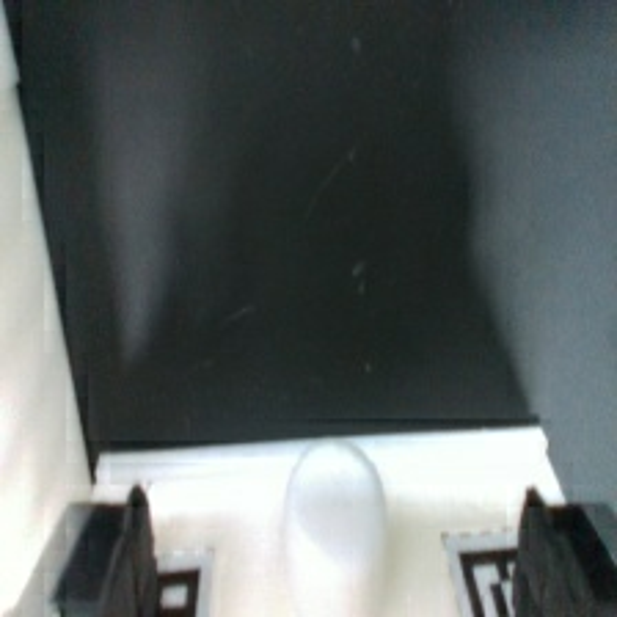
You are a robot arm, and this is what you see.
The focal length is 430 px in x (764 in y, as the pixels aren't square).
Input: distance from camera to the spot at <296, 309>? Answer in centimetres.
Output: 9.9
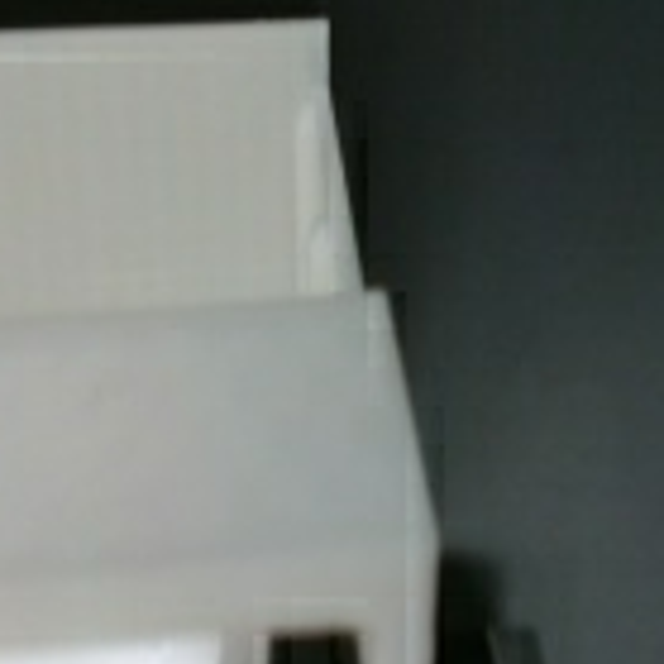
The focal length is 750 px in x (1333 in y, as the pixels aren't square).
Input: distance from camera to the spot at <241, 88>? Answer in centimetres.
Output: 14.2
